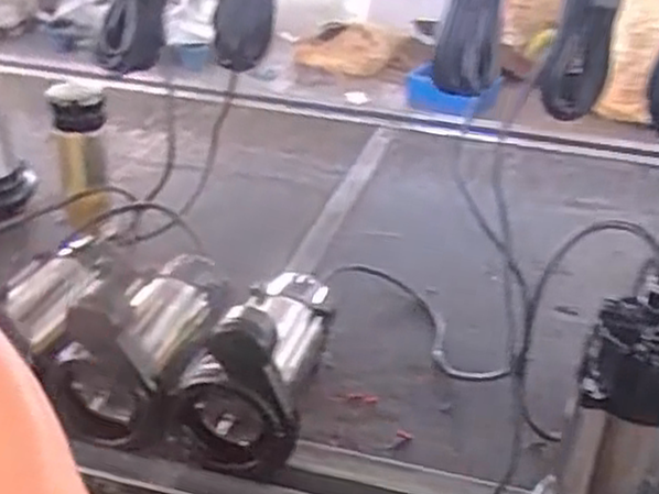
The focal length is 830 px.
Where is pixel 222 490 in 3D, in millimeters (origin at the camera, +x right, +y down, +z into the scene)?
(-97, 220, 748)

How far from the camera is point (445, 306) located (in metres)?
1.050

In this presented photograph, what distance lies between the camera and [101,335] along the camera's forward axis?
75.1 cm

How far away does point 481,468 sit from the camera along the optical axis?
782 millimetres

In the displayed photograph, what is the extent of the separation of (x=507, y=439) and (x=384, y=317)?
0.257 metres

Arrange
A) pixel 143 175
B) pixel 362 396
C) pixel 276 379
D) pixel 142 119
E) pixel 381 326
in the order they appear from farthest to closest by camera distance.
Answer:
pixel 142 119 → pixel 143 175 → pixel 381 326 → pixel 362 396 → pixel 276 379

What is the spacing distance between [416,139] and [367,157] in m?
0.147

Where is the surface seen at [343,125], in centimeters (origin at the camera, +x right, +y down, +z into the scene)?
(2.6, -22.6, 156.1)

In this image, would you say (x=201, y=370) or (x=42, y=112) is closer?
(x=201, y=370)

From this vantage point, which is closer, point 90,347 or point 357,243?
point 90,347

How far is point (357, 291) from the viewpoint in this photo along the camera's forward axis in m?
1.052

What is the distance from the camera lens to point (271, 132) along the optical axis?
5.100 ft

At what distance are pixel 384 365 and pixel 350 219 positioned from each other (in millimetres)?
357

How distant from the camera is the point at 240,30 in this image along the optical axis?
0.906 meters

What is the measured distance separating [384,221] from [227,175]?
28.3 centimetres

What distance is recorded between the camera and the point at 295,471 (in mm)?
779

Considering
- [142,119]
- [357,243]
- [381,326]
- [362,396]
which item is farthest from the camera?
[142,119]

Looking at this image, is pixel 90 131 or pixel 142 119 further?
pixel 142 119

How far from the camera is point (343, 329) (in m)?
1.002

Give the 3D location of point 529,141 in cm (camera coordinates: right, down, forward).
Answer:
(35.6, -18.8, 148.3)

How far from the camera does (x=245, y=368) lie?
2.384 feet

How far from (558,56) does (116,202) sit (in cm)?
55.0

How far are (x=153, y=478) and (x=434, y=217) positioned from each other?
24.41 inches
